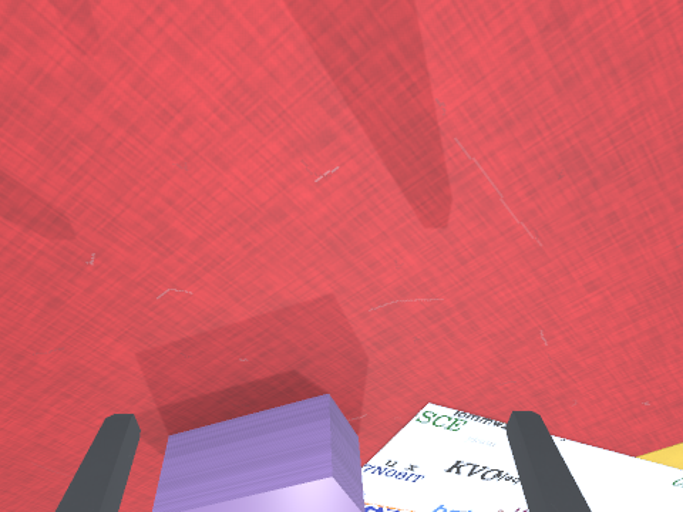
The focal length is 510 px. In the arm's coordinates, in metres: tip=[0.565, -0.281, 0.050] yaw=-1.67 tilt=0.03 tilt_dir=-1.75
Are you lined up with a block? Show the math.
Block: at (265, 464)
Spot straight below the gripper: (320, 291)
Gap right in the image ≈ -0.022 m
Gap up in the image ≈ -0.070 m
Image right, in the arm's axes = (cos(yaw), sin(yaw)) = (cos(-1.67), sin(-1.67)) = (-0.099, -0.995)
Image up, in the arm's axes = (-sin(yaw), cos(yaw)) = (0.995, -0.099)
Move = gap right × image right + gap up × image up = -0.022 × (-0.099, -0.995) + (-0.070) × (0.995, -0.099) = (-0.067, 0.029) m
New position = tip + move = (0.565, -0.281) + (-0.067, 0.029) = (0.498, -0.252) m
Distance to move = √((-0.067)² + 0.029²) = 0.073 m
Lined up (within 0.02 m)? 0.073 ≥ 0.02, so no
